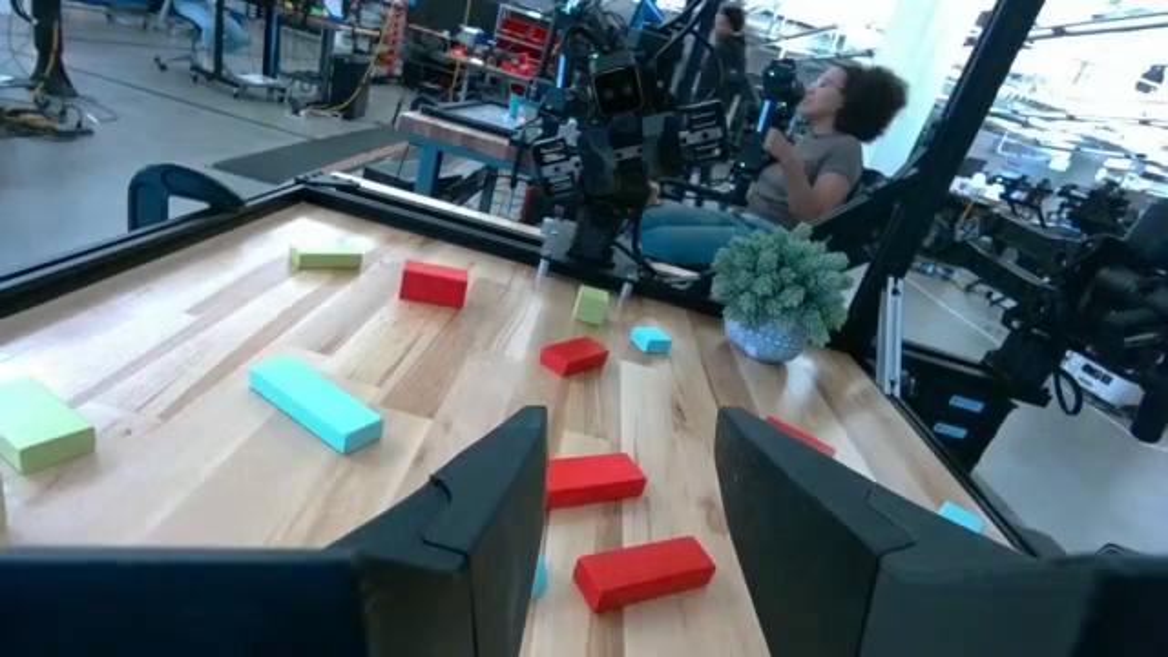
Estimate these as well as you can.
Operator: how far is it the yellow-green block at (46, 435) to the small light blue cube at (650, 338)
Robot: About 45.1 cm
Operator: How wide does the hand have to open to take the red block at (639, 573)?
Robot: About 2.6 cm
Operator: the red block at (639, 573) vs the small light blue cube at (650, 338), which is further away
Robot: The small light blue cube
Operator: camera to the yellow-green block at (46, 435) distance pls
Robot: About 27.7 cm
